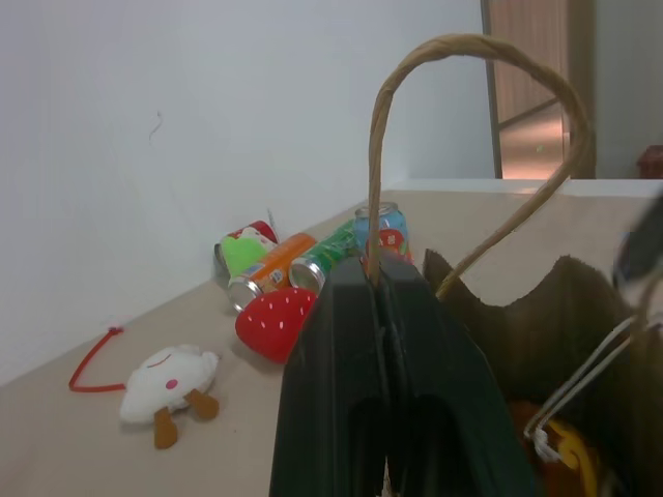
- Is pixel <1, 278> further away from the camera than pixel <283, 307>?
- yes
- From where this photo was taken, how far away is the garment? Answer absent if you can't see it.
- absent
- Where in the image can you see a white plush? Answer absent if you can't see it.
- <166, 378>
